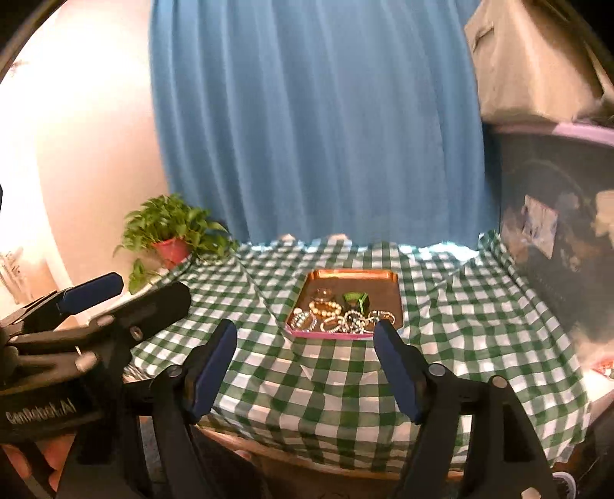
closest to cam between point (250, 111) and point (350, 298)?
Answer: Point (350, 298).
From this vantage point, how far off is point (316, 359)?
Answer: Around 41.4 centimeters.
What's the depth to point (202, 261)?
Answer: Around 88.6 centimeters.
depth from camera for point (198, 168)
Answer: Around 83.1 centimeters.
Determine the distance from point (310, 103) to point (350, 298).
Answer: Around 61.5 centimeters.
